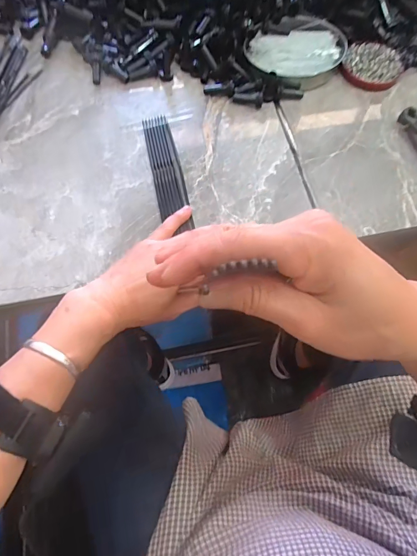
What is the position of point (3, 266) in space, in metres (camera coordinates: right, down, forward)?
(-0.212, -0.012, 0.376)

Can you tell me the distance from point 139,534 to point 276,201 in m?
0.42

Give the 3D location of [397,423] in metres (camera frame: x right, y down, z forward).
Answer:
(0.131, 0.101, 0.253)

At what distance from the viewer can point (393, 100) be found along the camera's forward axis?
0.48 meters

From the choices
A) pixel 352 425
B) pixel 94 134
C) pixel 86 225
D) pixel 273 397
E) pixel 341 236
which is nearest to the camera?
pixel 341 236

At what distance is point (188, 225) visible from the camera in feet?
1.31

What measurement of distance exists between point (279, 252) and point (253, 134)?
0.33 m

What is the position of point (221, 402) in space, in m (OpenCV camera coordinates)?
(0.038, 0.359, 1.056)

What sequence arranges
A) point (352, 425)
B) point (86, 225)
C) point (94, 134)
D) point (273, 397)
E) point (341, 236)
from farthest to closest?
point (273, 397) > point (352, 425) > point (94, 134) > point (86, 225) > point (341, 236)

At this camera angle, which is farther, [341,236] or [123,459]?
[123,459]

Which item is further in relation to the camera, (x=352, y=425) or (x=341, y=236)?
(x=352, y=425)

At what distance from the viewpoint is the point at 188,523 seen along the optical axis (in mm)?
405

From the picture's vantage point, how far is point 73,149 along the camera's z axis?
0.43 meters

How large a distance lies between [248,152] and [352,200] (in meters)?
0.14

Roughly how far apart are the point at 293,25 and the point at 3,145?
40.6 centimetres

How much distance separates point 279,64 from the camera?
476 mm

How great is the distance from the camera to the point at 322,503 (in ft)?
1.38

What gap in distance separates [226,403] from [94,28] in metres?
0.92

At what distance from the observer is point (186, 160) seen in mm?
434

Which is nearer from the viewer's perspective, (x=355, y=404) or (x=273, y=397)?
(x=355, y=404)

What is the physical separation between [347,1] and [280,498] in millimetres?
645

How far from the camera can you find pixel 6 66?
0.47 m

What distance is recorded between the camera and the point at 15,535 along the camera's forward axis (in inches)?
32.45
